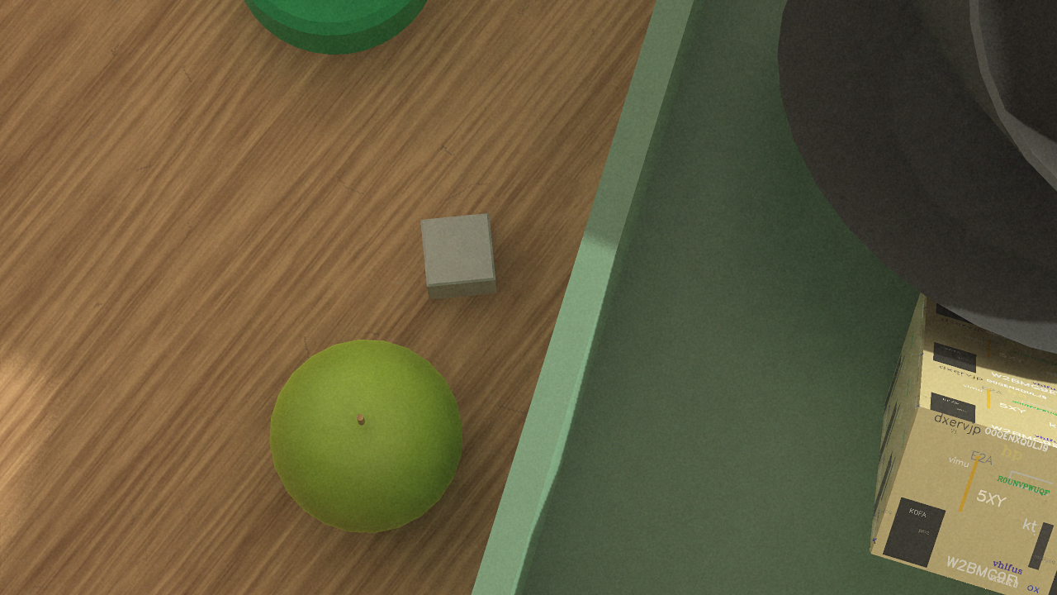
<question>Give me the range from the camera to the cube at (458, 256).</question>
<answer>Approximately 1.18 m</answer>
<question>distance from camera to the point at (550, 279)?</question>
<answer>Approximately 1.20 m</answer>
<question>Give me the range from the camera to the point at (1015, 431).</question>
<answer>Approximately 1.02 m</answer>
